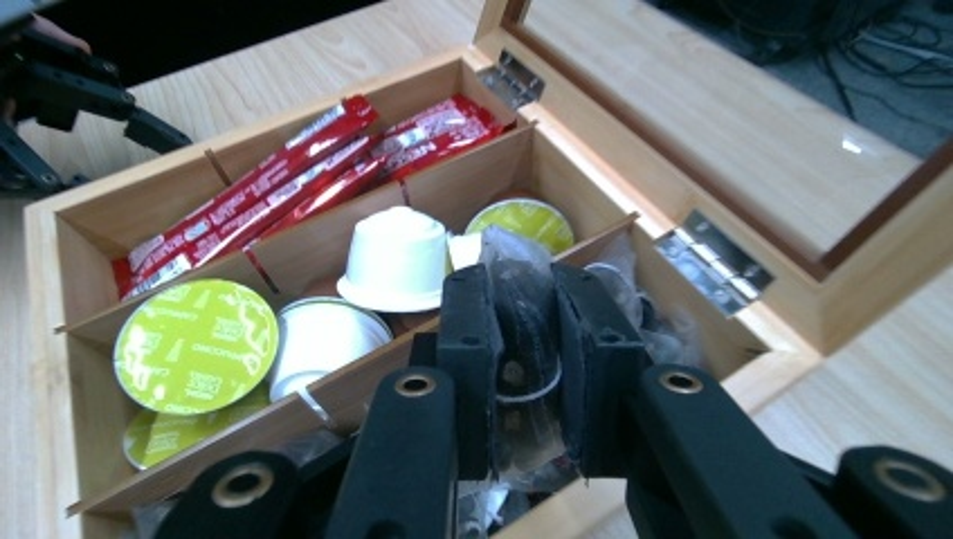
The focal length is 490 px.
Prompt: If I nudge the lid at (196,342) closer to the cup, which way does it travel in the photo, right or left?
Response: Right.

Prompt: Would a robot that believes the lid is further left than the cup in this view be mistaken?
Response: No.

